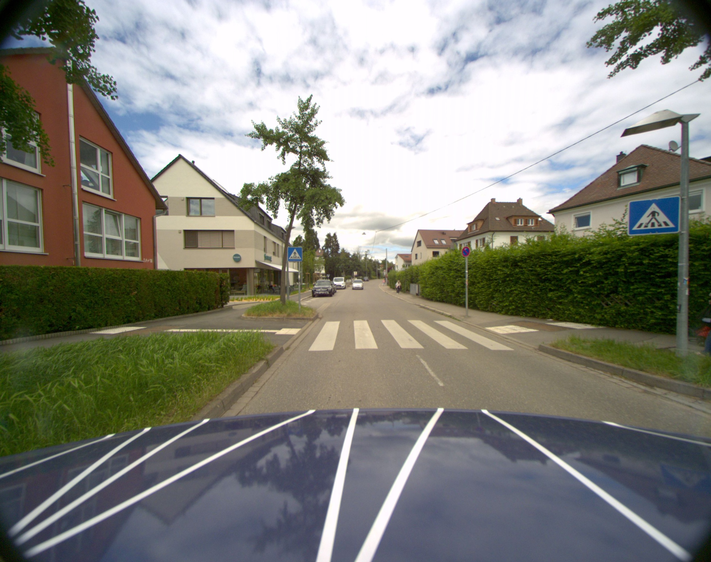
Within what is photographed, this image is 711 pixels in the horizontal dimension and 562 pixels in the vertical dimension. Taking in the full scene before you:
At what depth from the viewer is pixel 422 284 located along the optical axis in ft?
68.8

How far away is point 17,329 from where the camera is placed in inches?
230

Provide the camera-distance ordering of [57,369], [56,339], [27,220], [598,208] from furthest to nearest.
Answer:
[598,208] → [27,220] → [56,339] → [57,369]

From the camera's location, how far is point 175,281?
31.0 ft

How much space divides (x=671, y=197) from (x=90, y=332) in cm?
3108

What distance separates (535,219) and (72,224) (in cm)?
4378

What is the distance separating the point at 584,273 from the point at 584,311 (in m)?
1.20

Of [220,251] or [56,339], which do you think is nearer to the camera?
[56,339]

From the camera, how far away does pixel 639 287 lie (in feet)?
21.5

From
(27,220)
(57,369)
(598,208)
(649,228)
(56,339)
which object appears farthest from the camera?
(598,208)

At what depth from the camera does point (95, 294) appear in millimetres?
7140

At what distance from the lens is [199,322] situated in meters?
9.64

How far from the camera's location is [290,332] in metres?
8.00

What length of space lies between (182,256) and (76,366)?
22.4 m

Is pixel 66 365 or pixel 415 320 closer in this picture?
pixel 66 365

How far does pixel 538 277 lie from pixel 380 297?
49.0ft

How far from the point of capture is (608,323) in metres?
7.06

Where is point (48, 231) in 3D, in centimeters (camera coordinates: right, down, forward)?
(-1092, -185, 885)

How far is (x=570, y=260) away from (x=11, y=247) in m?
17.8

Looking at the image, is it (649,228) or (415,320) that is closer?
(649,228)

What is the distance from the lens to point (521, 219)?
3419cm

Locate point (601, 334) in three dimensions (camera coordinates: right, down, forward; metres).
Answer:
(6.79, 1.40, 6.93)

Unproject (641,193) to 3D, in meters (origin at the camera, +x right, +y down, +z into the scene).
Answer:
(20.21, -6.43, 17.75)
